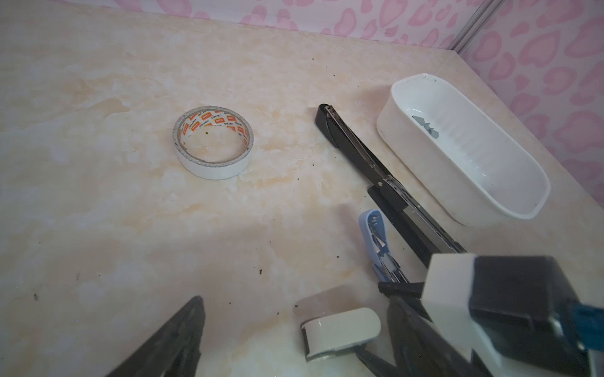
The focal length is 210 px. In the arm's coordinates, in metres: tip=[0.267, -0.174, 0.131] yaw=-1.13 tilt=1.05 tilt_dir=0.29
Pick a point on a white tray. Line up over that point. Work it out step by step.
White tray: at (487, 181)
Where the gripper would land: (259, 321)
Offset right in the image ~ 0.381 m
Offset up in the image ~ 0.196 m
Image right, in the arm's axes = (cos(yaw), sin(yaw)) = (cos(-1.13), sin(-1.13)) = (0.427, -0.904)
Image up, in the arm's axes = (-sin(yaw), cos(yaw)) = (0.904, 0.427)
Move = offset right * image right + offset up * image up = 0.381 * (0.427, -0.904) + 0.196 * (0.904, 0.427) = (0.340, -0.261) m
New position = tip + move = (0.267, -0.174) + (0.340, -0.261) = (0.607, -0.435) m
Distance to move = sqrt(0.340**2 + (-0.261)**2) = 0.429 m
Lined up to begin with (within 0.02 m)? 0.429 >= 0.02, so no
